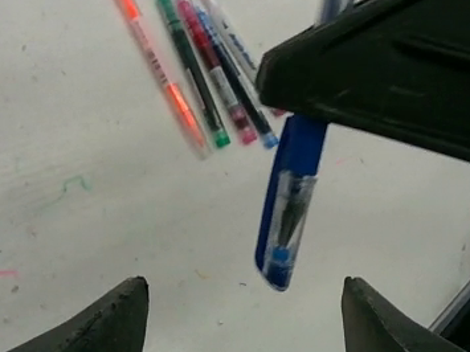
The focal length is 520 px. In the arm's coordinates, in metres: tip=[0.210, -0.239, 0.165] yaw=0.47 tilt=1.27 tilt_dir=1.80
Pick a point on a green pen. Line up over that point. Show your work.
Green pen: pixel (197, 81)
Where the gripper would land: (69, 333)
Gap right in the picture ~ 0.061 m
Gap up in the picture ~ 0.172 m
Picture right, in the arm's axes = (cos(yaw), sin(yaw)) = (cos(0.47), sin(0.47)) = (0.892, 0.453)
Picture up, in the arm's axes = (-sin(yaw), cos(yaw)) = (-0.453, 0.892)
Move = gap right * picture right + gap up * picture up = 0.061 * (0.892, 0.453) + 0.172 * (-0.453, 0.892) = (-0.024, 0.181) m
Target = tip + move = (0.210, -0.239) + (-0.024, 0.181) = (0.186, -0.058) m
Length of the move = sqrt((-0.024)**2 + 0.181**2) = 0.183 m
Lined up before moving (within 0.02 m)? 0.183 >= 0.02, so no
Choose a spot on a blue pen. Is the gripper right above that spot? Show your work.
Blue pen: pixel (291, 183)
Where the gripper would land: (69, 333)
Gap right in the picture ~ -0.001 m
Gap up in the picture ~ 0.026 m
Picture right, in the arm's axes = (cos(yaw), sin(yaw)) = (cos(0.47), sin(0.47)) = (0.892, 0.453)
Picture up, in the arm's axes = (-sin(yaw), cos(yaw)) = (-0.453, 0.892)
Move = gap right * picture right + gap up * picture up = -0.001 * (0.892, 0.453) + 0.026 * (-0.453, 0.892) = (-0.013, 0.023) m
Target = tip + move = (0.210, -0.239) + (-0.013, 0.023) = (0.197, -0.216) m
Length of the move = sqrt((-0.013)**2 + 0.023**2) = 0.026 m
Lined up (within 0.02 m)? 0.026 >= 0.02, so no
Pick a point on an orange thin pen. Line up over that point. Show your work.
Orange thin pen: pixel (171, 88)
Where the gripper would land: (69, 333)
Gap right in the picture ~ 0.042 m
Gap up in the picture ~ 0.159 m
Picture right, in the arm's axes = (cos(yaw), sin(yaw)) = (cos(0.47), sin(0.47)) = (0.892, 0.453)
Picture up, in the arm's axes = (-sin(yaw), cos(yaw)) = (-0.453, 0.892)
Move = gap right * picture right + gap up * picture up = 0.042 * (0.892, 0.453) + 0.159 * (-0.453, 0.892) = (-0.035, 0.161) m
Target = tip + move = (0.210, -0.239) + (-0.035, 0.161) = (0.175, -0.078) m
Length of the move = sqrt((-0.035)**2 + 0.161**2) = 0.165 m
Lined up before moving (within 0.02 m)? 0.165 >= 0.02, so no
